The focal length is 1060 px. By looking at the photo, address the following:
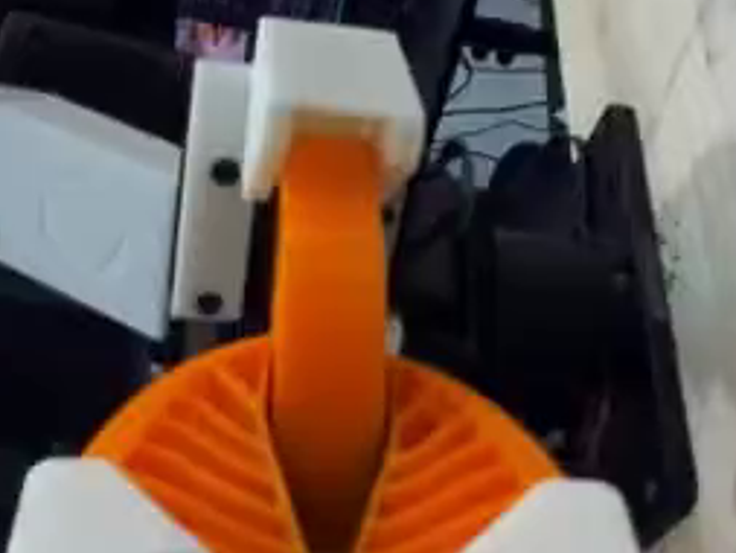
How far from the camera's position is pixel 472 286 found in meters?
0.419

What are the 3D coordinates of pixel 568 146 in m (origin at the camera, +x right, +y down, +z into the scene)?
(0.103, -0.067, 0.559)

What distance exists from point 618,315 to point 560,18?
0.251 meters

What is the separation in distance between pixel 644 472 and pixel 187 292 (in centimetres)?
20.9

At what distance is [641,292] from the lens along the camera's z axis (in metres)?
0.434

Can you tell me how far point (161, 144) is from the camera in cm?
31.6

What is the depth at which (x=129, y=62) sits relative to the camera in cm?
35.1

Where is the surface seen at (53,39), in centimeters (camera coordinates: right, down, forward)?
(-10.3, -7.8, 34.6)

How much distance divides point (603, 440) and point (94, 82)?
9.95 inches

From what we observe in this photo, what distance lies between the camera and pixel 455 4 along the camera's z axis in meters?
0.974

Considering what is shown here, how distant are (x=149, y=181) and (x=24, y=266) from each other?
0.058 metres

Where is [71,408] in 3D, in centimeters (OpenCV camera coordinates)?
(-83.3, 37.2, 293.4)

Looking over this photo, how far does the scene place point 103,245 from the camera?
1.039 feet

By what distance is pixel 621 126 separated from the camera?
489 mm

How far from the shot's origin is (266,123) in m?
0.225

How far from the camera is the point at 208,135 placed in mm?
266
